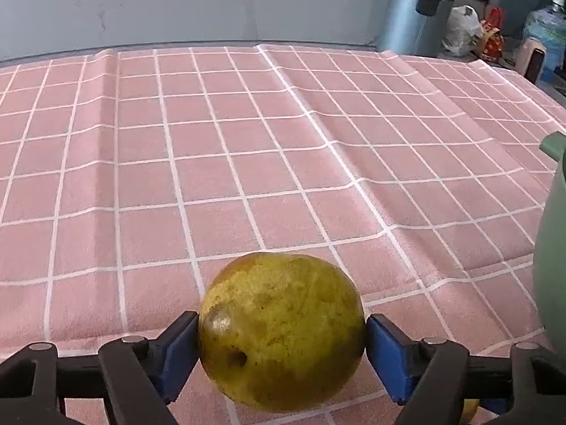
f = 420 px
Tell me how far into the scene the white marble counter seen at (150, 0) sits, measured from the camera. Measure in meters. -> 1.32
Tell me how far into the scene the grey bin sits, measured from the camera. Measure in meters. -> 1.32
Tell me how far into the scene the large yellow-green pear sits, measured from the camera. Measure in meters. -> 0.13
How wide do my fingers need to spread to hold the large yellow-green pear (meters)? -> 0.06
